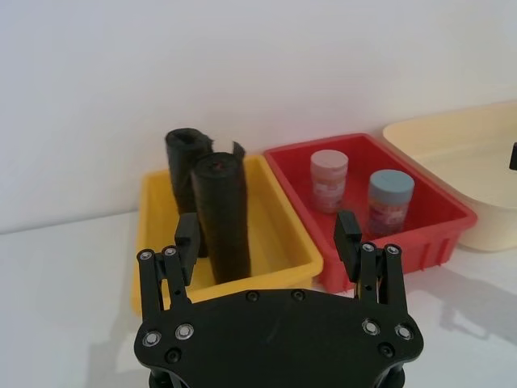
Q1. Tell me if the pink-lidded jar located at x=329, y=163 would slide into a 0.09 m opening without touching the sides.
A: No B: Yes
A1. B

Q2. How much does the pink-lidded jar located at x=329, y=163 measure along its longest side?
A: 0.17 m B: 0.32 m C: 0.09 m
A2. C

